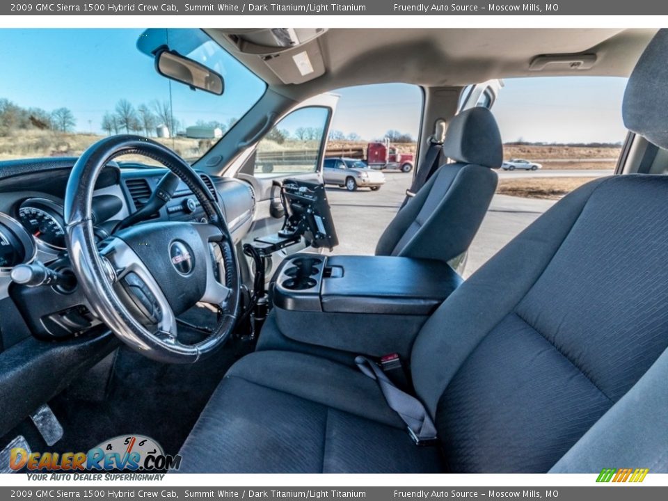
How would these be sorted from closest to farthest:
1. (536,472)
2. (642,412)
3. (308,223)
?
(642,412)
(536,472)
(308,223)

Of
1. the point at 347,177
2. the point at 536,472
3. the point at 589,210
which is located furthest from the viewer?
the point at 347,177

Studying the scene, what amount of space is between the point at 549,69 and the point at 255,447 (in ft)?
8.36

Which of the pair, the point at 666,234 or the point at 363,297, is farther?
the point at 363,297

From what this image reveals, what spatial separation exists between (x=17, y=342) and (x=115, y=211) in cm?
50

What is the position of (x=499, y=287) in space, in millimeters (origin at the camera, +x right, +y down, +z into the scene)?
(408, 91, 860)

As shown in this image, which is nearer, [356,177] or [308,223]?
[308,223]

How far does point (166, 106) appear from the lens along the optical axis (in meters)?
1.89

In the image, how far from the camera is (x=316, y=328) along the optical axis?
111cm

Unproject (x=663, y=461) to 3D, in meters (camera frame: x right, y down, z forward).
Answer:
(0.39, 0.25, 0.41)

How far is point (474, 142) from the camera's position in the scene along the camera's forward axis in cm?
145

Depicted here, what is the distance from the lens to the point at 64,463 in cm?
107

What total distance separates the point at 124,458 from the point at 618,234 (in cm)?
145

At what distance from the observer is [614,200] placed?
733 millimetres

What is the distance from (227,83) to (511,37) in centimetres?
155

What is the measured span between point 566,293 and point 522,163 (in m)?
2.12

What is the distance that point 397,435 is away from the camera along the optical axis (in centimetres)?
82

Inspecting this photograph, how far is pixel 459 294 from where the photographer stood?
94 centimetres

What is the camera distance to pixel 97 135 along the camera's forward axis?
48.4 inches

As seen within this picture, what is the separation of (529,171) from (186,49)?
93.1 inches

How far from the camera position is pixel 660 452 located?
41cm

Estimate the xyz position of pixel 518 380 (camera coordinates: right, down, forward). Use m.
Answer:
(0.37, 0.26, 0.70)

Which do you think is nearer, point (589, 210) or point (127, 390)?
point (589, 210)
